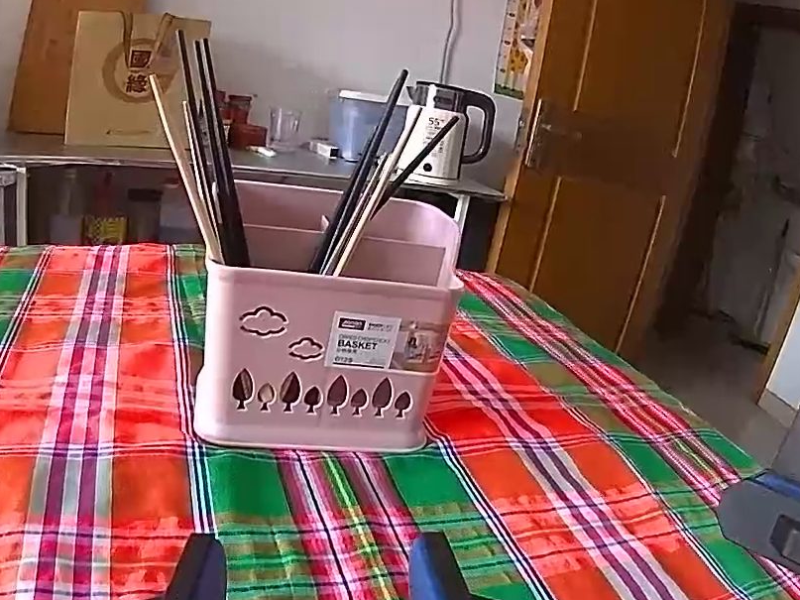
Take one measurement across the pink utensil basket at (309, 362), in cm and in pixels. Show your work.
Physical span ~ 13.8 cm
Opposite edges: (206, 310), (447, 332)
Apparent span = sqrt((447 - 206)**2 + (332 - 310)**2) = 242 px
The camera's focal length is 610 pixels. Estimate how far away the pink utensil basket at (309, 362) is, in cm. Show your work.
Depth = focal length * physical span / apparent span = 610 * 13.8 / 242 = 34.8 cm
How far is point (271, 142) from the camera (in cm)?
150.4
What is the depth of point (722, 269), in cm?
308.4
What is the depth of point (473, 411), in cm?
43.2
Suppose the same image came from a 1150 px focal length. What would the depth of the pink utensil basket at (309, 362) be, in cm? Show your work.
Depth = focal length * physical span / apparent span = 1150 * 13.8 / 242 = 65.6 cm
